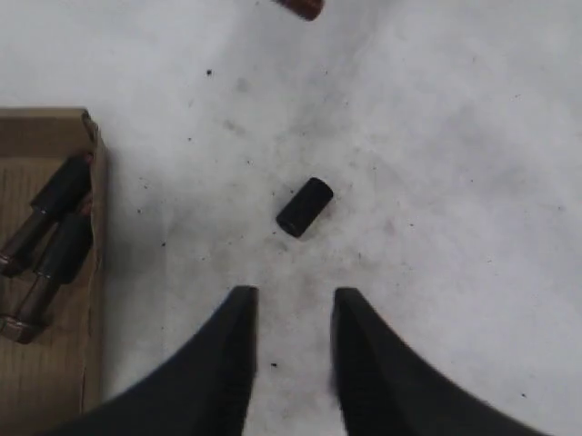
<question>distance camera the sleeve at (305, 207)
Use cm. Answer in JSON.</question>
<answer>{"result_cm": 22.9}</answer>
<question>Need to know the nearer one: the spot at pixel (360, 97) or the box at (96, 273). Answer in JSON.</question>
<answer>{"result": "box at (96, 273)"}</answer>
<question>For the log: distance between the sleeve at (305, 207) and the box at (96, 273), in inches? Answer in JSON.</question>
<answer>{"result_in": 4.1}</answer>
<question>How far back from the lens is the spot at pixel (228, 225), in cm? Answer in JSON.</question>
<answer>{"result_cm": 23.8}</answer>
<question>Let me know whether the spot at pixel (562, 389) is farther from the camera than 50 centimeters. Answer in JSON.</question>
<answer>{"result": false}</answer>
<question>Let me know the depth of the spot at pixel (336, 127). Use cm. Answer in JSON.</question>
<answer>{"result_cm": 26.6}</answer>
